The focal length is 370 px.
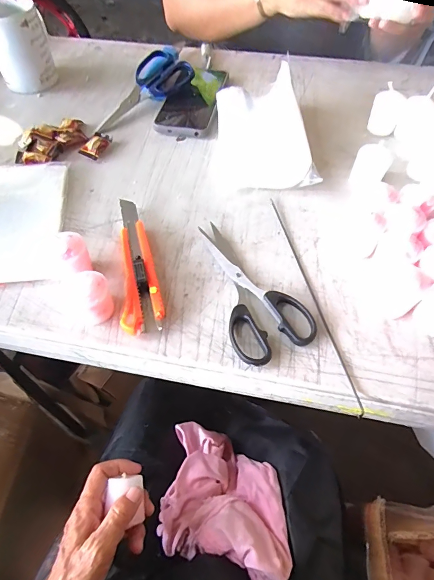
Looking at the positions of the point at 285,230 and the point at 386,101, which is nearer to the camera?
the point at 285,230

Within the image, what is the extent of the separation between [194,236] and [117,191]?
120 millimetres

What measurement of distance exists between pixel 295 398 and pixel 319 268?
136mm

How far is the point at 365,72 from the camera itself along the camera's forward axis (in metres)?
0.632

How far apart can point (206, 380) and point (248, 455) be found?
0.612 feet

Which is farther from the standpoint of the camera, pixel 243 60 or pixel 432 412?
pixel 243 60

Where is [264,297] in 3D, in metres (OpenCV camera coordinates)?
(0.046, 0.008, 0.363)

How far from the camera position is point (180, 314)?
36.2 cm

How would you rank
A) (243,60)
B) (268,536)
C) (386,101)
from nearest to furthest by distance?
(268,536) → (386,101) → (243,60)

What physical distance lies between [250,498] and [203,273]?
0.258 meters

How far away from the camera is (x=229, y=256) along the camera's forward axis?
0.395m

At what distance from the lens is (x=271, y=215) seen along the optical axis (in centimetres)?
43.1

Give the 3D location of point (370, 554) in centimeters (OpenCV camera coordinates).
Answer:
(18.1, 31.1, 42.4)

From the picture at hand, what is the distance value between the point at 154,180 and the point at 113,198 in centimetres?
5.8

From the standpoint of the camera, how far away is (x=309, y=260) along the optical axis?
39.5 cm

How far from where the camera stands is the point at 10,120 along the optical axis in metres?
0.534

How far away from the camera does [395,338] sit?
0.347 meters

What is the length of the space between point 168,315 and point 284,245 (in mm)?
147

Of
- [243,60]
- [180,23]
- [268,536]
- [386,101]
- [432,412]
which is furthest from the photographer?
[180,23]

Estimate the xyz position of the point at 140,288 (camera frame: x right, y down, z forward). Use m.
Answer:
(-0.074, -0.001, 0.360)

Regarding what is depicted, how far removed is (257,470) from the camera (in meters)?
0.430

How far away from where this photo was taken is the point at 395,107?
50.3 centimetres

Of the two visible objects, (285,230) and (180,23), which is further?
(180,23)
